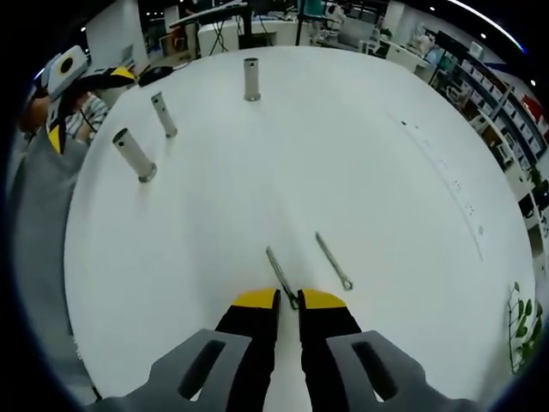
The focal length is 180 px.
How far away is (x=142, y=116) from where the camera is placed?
21.9 cm

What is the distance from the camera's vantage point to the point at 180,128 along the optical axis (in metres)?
0.197

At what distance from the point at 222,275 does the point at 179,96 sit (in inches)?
12.40

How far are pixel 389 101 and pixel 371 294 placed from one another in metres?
0.354

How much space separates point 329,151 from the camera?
0.186 meters

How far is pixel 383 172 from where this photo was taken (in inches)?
7.06

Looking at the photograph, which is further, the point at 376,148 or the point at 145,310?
the point at 376,148

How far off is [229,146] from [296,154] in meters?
0.073

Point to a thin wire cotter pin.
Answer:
(278, 269)

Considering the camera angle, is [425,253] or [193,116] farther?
[193,116]

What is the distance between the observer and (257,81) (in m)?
0.202

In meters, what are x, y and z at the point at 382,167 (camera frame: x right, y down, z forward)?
(0.112, -0.048, 0.182)

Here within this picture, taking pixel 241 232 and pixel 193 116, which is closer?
pixel 241 232

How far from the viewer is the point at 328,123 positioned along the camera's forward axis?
21.1cm

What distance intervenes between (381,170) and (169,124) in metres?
0.257

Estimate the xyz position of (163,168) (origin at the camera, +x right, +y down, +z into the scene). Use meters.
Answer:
(-0.133, -0.046, 0.166)

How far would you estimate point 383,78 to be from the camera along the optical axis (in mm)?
351

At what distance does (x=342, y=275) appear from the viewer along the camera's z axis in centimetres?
12.9
